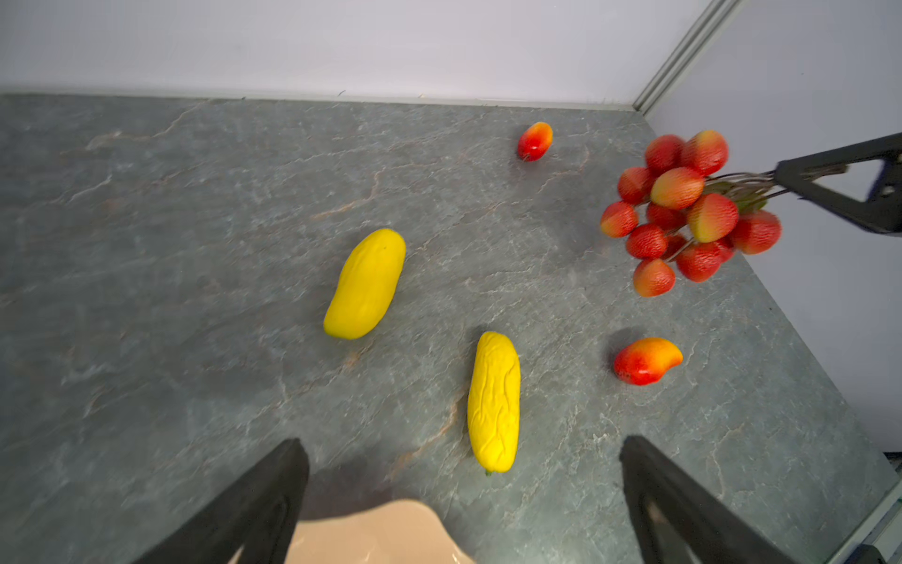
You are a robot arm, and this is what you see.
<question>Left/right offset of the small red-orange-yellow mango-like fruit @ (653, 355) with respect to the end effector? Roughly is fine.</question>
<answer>22 centimetres right.</answer>
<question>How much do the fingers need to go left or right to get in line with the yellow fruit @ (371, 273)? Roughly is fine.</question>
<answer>8 centimetres left.</answer>
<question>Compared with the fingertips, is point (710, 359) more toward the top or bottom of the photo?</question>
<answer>Top.</answer>
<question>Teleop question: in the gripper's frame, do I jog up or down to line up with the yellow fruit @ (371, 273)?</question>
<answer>Down.</answer>
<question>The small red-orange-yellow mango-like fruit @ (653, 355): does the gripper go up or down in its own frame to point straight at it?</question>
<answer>Down.</answer>
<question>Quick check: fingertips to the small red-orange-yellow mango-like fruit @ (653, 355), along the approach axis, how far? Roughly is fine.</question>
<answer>Around 22 centimetres.</answer>
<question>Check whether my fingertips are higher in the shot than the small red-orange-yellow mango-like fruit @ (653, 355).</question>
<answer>No.</answer>
